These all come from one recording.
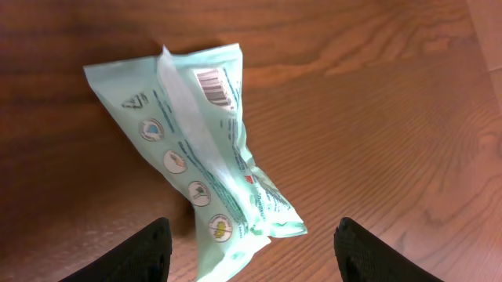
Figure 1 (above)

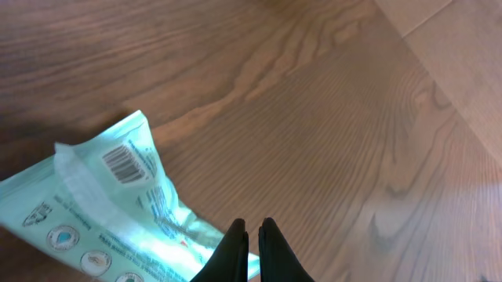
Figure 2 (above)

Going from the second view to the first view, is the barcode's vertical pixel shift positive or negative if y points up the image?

positive

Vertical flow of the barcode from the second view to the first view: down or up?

up

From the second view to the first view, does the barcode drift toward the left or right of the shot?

right

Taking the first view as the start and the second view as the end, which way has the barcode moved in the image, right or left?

left

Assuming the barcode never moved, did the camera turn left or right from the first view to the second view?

right

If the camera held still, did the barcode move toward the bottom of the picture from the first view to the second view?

yes

